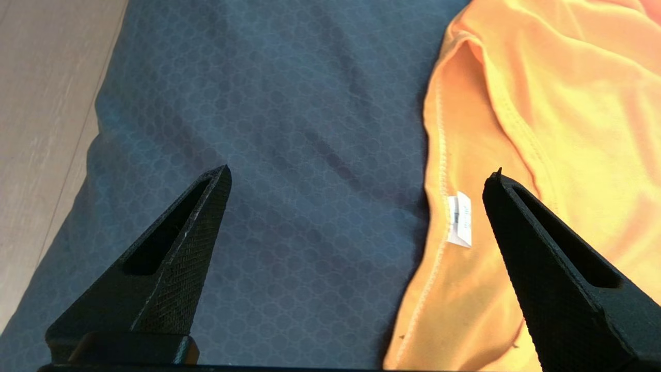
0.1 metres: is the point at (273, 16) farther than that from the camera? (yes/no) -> Yes
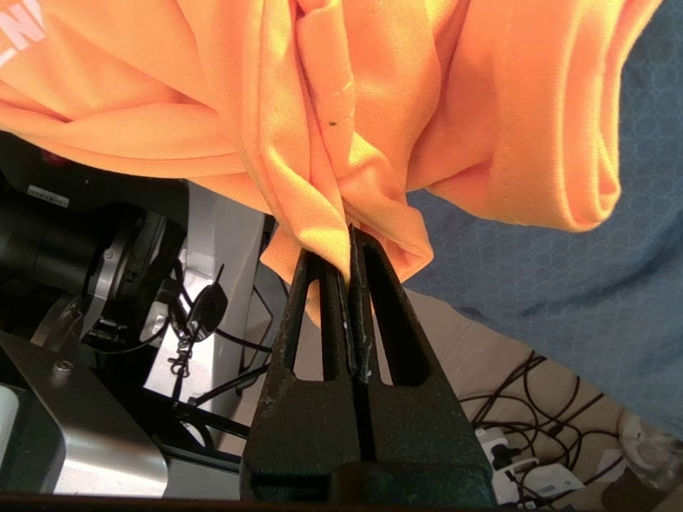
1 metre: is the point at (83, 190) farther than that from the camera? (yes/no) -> No
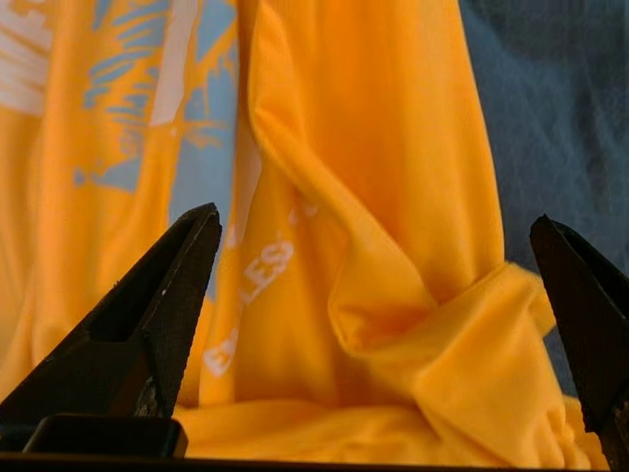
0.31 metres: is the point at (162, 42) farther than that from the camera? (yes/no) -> No
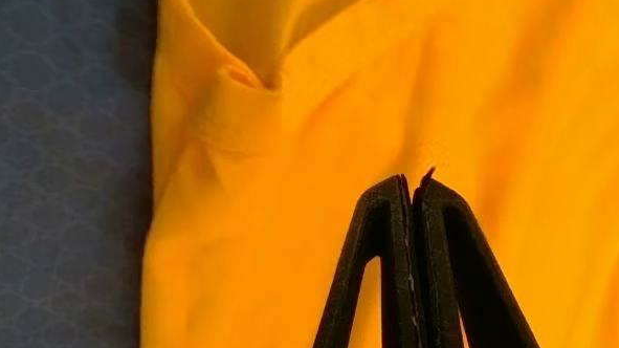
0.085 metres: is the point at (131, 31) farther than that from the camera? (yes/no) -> Yes
